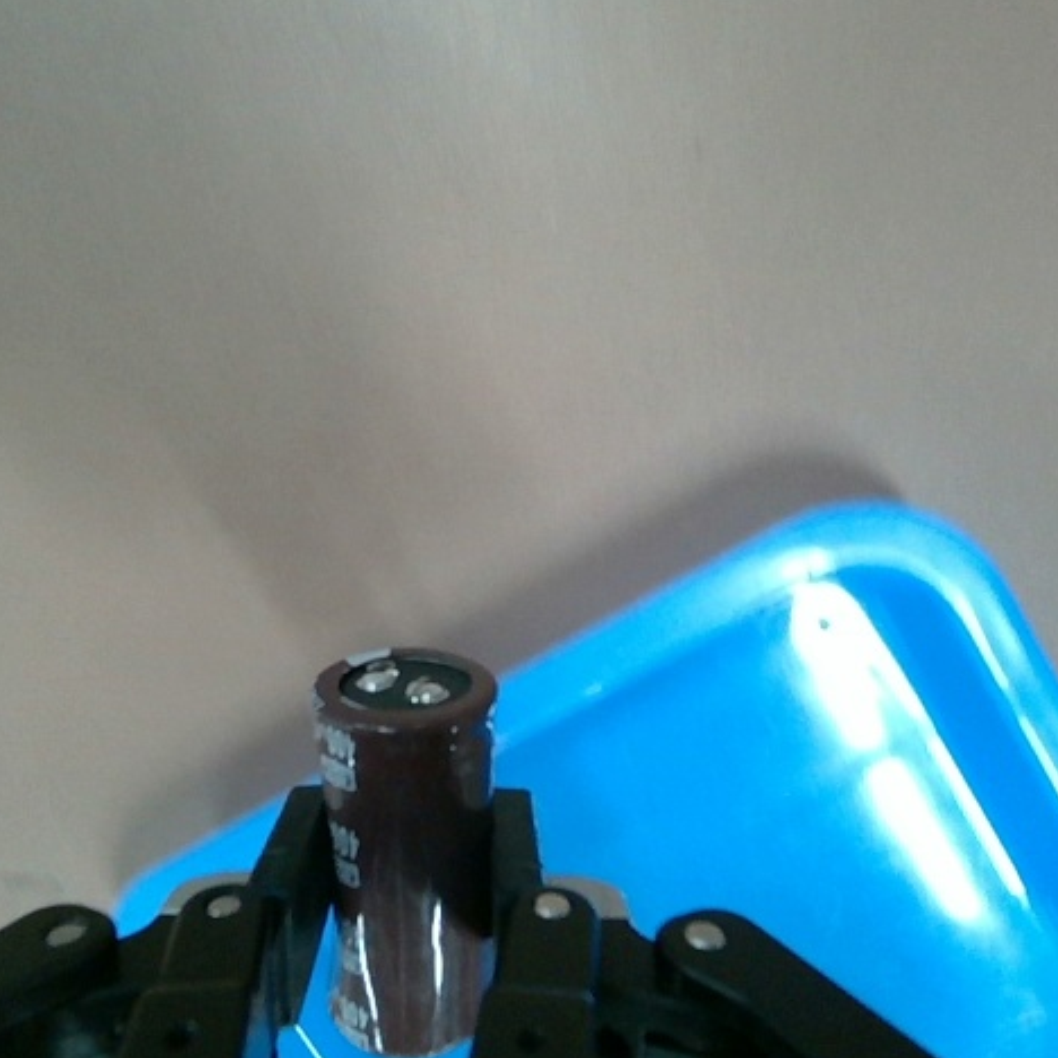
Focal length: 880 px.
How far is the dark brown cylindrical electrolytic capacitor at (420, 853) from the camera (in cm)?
14.5
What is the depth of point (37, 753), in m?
0.274
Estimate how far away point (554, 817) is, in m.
0.252
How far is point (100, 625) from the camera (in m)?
0.263
